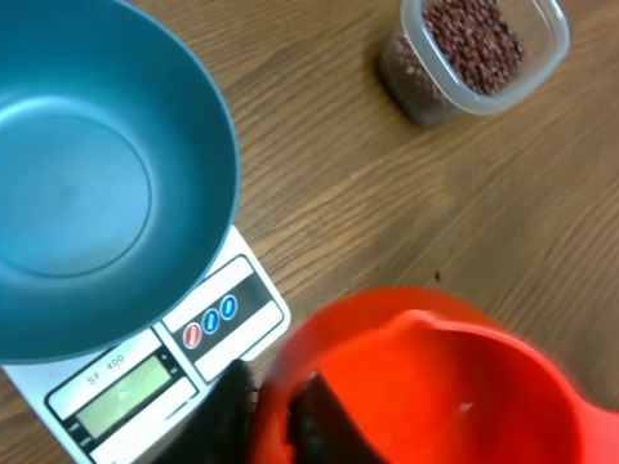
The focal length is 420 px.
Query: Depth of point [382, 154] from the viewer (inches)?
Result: Approximately 14.4 in
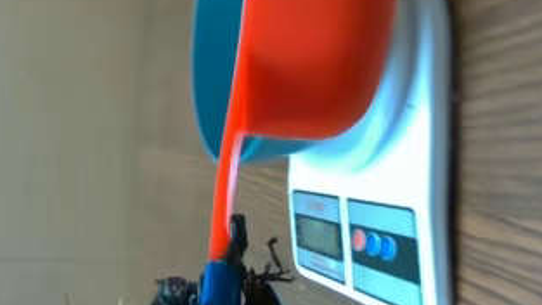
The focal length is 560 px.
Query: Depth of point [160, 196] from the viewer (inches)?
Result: Approximately 34.5 in
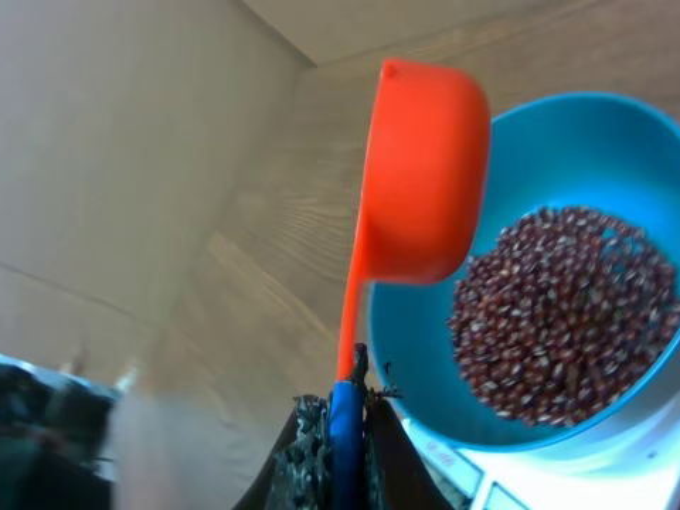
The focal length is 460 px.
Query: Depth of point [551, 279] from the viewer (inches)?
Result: Approximately 9.3 in
